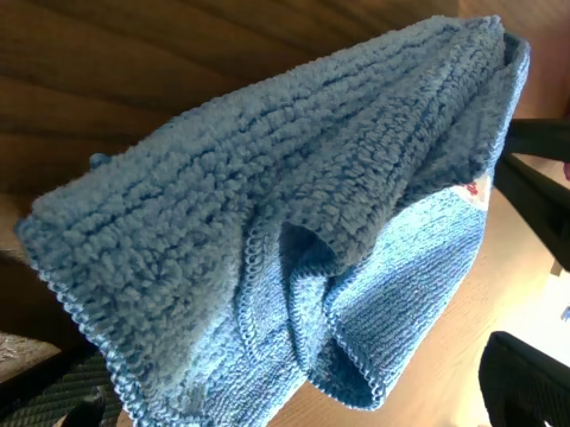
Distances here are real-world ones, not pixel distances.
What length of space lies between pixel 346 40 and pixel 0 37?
0.093m

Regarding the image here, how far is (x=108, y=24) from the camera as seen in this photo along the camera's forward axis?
0.246ft

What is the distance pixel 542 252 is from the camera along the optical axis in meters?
0.584

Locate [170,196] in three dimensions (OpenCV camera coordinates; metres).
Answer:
(-0.019, -0.003, 0.065)

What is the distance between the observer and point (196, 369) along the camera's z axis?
75mm

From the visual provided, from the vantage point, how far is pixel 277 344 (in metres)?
0.091

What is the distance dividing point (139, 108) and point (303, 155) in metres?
0.037

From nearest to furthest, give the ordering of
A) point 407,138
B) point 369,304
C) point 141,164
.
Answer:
point 141,164 → point 407,138 → point 369,304

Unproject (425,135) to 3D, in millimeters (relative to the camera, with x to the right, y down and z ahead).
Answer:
(34, -19, 90)

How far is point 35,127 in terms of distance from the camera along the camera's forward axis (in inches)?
2.82

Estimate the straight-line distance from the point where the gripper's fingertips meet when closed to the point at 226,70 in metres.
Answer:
0.072

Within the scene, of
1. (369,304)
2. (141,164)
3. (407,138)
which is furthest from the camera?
(369,304)

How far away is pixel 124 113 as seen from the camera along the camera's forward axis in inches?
3.23

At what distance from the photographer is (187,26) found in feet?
0.281

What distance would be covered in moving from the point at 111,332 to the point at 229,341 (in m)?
0.028

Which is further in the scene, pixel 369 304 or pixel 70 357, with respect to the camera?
pixel 369 304

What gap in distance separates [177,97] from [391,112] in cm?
4.9

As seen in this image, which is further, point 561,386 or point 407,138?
point 407,138

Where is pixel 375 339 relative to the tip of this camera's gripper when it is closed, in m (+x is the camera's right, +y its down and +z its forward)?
(0.023, 0.002, 0.012)

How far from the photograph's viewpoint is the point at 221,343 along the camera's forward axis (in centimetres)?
7.8

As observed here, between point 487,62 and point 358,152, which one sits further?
point 487,62

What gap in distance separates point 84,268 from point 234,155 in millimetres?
31

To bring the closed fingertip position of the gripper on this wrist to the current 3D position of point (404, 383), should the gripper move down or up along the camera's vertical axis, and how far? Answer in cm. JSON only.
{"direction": "down", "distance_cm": 9.2}

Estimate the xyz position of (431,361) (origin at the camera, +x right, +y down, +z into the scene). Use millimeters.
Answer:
(124, 125, 318)

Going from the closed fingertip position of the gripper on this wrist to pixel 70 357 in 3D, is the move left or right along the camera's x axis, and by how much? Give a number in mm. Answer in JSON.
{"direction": "left", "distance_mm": 45}

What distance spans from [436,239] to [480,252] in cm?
22.9

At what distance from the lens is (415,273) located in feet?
0.401
